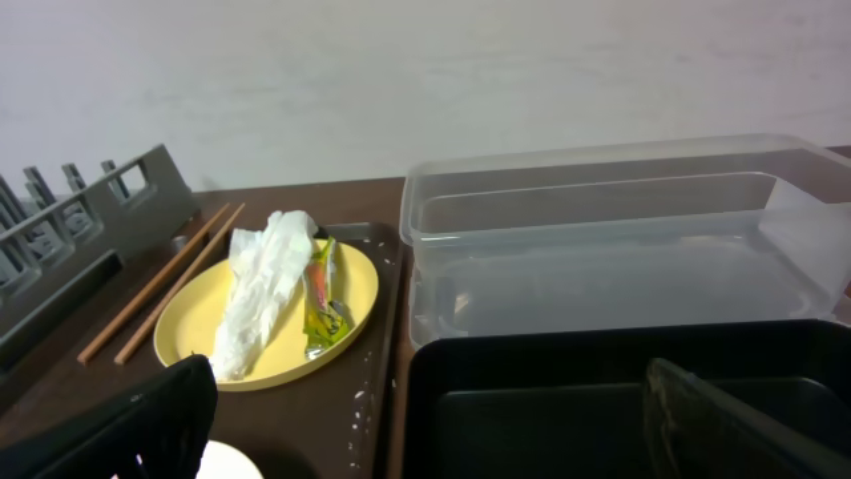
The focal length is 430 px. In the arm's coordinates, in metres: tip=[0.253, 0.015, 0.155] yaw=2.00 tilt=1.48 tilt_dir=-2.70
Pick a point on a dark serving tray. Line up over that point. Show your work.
Dark serving tray: at (524, 401)
Going straight down, the gripper lands: below the picture
Error right in the picture ≈ 0.044 m
Error up in the picture ≈ 0.126 m
Picture right, in the arm's axes = (cos(yaw), sin(yaw)) = (cos(2.00), sin(2.00)) = (-0.416, 0.909)
Picture up, in the arm's axes = (-sin(yaw), cos(yaw)) = (-0.909, -0.416)
Move = error right · picture right + error up · picture up = 0.044 · (-0.416, 0.909) + 0.126 · (-0.909, -0.416) = (-0.133, -0.012) m
Goal = tip + move = (0.253, 0.015) + (-0.133, -0.012) = (0.120, 0.003) m
Distance to move = √((-0.133)² + (-0.012)²) = 0.134 m
Lined up before the move (within 0.02 m)? 0.134 ≥ 0.02, so no
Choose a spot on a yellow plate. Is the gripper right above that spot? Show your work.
Yellow plate: at (184, 334)
Going straight down, the gripper lands: below the picture
Error right in the picture ≈ -0.222 m
Error up in the picture ≈ 0.204 m
Picture right, in the arm's axes = (cos(yaw), sin(yaw)) = (cos(2.00), sin(2.00)) = (-0.416, 0.909)
Picture up, in the arm's axes = (-sin(yaw), cos(yaw)) = (-0.909, -0.416)
Move = error right · picture right + error up · picture up = -0.222 · (-0.416, 0.909) + 0.204 · (-0.909, -0.416) = (-0.093, -0.287) m
Goal = tip + move = (0.253, 0.015) + (-0.093, -0.287) = (0.160, -0.272) m
Distance to move = √((-0.093)² + (-0.287)²) = 0.302 m
Lined up (within 0.02 m)? 0.302 ≥ 0.02, so no
